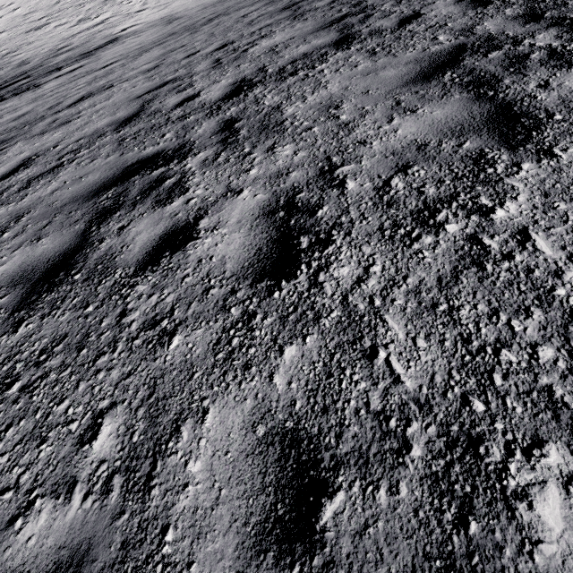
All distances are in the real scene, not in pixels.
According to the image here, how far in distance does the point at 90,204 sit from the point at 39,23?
29.8 metres

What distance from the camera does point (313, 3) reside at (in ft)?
26.9

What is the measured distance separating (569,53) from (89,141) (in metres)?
6.66

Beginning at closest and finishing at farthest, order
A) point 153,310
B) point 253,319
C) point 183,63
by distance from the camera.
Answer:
point 253,319, point 153,310, point 183,63

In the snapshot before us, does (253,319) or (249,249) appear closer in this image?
(253,319)

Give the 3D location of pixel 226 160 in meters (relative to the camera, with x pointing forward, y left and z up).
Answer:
(3.17, 0.66, 1.39)

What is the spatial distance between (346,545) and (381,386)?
0.59m

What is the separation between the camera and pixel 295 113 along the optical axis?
3.56 m

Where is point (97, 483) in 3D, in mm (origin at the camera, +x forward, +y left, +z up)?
(1334, 882, -915)

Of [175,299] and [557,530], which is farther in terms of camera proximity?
[175,299]

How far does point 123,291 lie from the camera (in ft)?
7.11

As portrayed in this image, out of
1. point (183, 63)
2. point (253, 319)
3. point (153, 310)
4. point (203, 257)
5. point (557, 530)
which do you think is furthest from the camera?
point (183, 63)

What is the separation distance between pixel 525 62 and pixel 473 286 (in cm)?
311

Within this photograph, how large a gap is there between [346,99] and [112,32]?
21292mm

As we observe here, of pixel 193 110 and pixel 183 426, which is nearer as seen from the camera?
pixel 183 426

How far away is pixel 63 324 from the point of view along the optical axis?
2.10 m

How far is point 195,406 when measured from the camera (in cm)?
146

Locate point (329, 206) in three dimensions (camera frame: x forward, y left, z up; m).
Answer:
(2.22, -0.33, 0.62)

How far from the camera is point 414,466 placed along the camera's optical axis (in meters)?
1.10

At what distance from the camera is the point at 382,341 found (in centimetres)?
144

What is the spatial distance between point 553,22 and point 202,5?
1970 cm

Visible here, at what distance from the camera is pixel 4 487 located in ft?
4.67

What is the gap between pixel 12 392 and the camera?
5.90 feet
